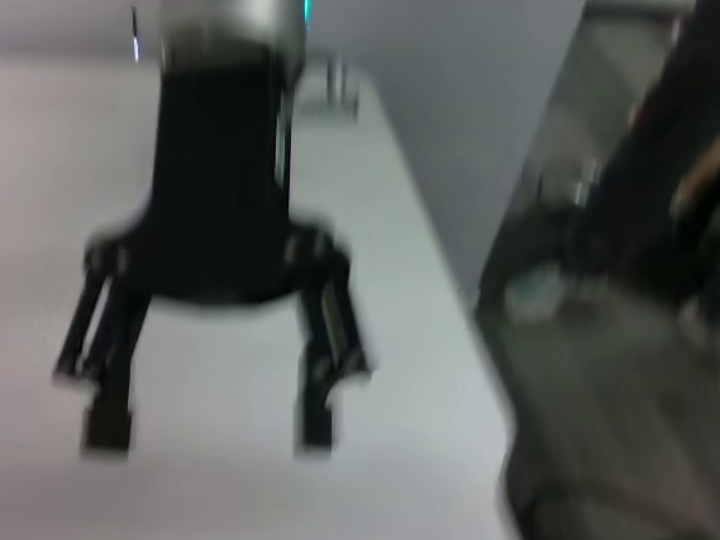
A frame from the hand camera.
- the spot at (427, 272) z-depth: 49.3 cm
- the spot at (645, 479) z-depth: 129.1 cm
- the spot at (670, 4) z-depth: 219.3 cm
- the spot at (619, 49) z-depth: 211.1 cm
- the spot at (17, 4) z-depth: 59.8 cm
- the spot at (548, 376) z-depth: 141.3 cm
